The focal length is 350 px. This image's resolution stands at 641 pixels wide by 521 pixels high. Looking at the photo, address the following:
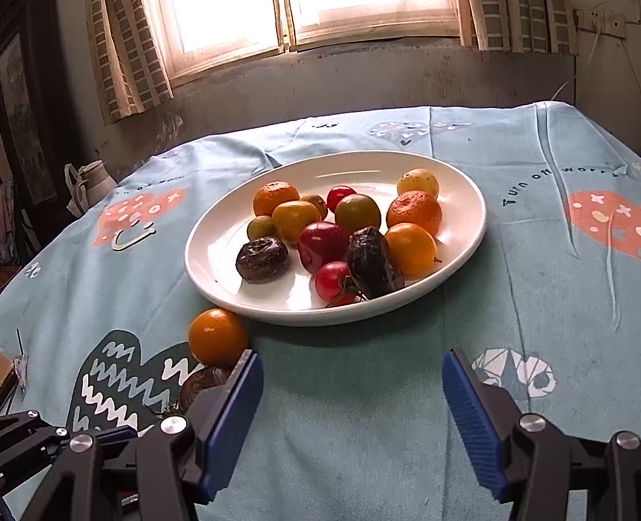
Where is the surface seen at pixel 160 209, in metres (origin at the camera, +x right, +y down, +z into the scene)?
(-0.216, -0.068, 0.430)

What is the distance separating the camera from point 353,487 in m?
0.137

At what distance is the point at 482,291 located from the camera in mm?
210

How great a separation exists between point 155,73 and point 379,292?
4.034 feet

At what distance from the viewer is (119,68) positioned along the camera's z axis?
94.3cm

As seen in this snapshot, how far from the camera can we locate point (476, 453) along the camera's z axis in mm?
75

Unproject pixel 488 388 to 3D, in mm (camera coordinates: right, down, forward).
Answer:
(48, 37, 87)

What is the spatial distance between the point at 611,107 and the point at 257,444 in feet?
4.233

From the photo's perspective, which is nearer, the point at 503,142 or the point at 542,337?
the point at 542,337

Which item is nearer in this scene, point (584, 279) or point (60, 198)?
point (584, 279)

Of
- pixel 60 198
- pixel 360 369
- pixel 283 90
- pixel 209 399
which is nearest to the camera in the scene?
pixel 209 399

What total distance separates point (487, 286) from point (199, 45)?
52.28 inches

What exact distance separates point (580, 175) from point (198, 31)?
4.323 ft

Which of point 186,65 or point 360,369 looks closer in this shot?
point 360,369

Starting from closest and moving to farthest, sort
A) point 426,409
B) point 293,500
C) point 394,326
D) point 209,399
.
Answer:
point 209,399 < point 293,500 < point 426,409 < point 394,326

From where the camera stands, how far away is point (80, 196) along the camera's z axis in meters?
0.932

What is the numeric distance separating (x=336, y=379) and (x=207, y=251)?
0.174 m

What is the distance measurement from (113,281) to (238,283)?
0.169m

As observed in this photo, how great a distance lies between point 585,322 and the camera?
0.158 metres

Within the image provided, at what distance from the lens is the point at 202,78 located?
109.2 cm

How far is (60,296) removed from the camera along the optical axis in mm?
330

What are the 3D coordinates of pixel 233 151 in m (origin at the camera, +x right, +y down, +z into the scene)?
(-0.161, -0.196, 0.598)

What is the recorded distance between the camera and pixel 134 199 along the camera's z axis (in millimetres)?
500
